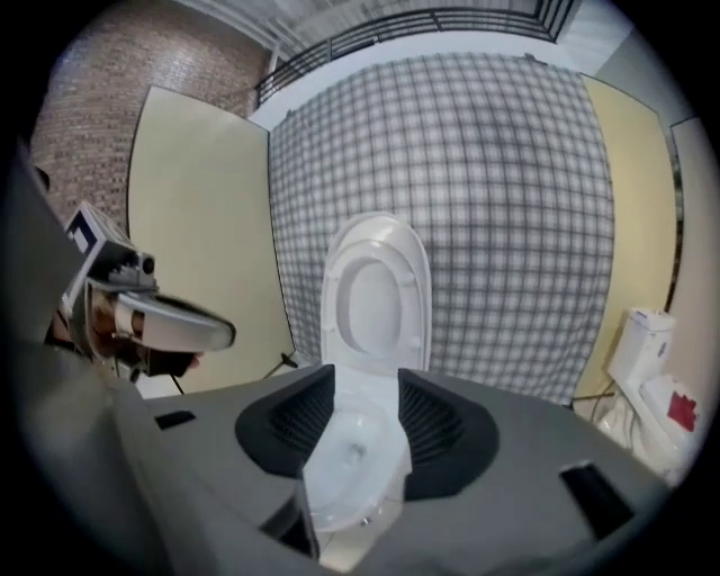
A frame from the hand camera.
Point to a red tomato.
I'd need a view that shows the red tomato, and this one doesn't.
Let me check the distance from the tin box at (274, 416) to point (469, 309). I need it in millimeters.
I don't see a tin box.
